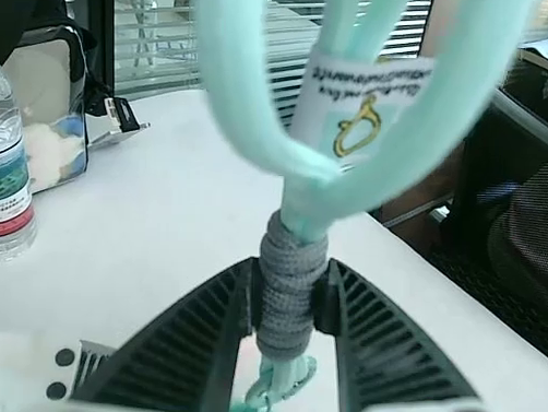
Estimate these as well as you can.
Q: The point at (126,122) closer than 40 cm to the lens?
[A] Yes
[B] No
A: B
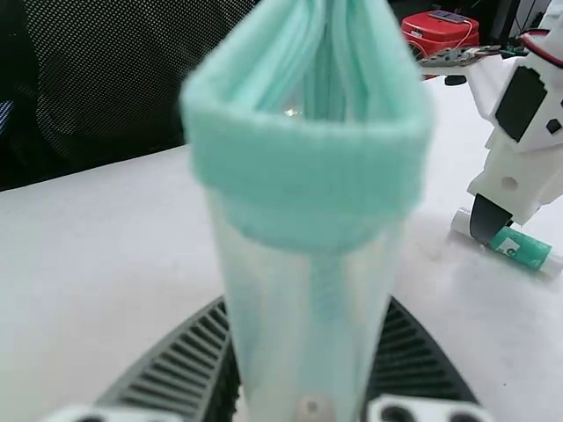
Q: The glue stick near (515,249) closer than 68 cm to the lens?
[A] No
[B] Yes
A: B
